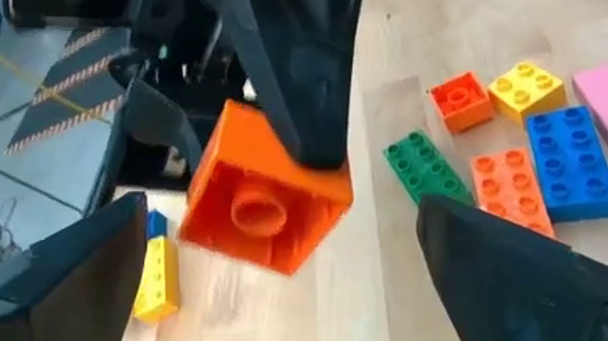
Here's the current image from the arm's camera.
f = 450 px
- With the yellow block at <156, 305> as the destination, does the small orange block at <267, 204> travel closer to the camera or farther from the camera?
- farther
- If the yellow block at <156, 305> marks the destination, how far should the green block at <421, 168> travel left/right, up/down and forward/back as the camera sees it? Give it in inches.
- left by 7.4 inches, then down by 4.4 inches, then forward by 2.3 inches
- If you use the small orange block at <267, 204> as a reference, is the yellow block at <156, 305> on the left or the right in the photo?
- left
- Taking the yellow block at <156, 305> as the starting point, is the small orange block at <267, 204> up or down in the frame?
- up
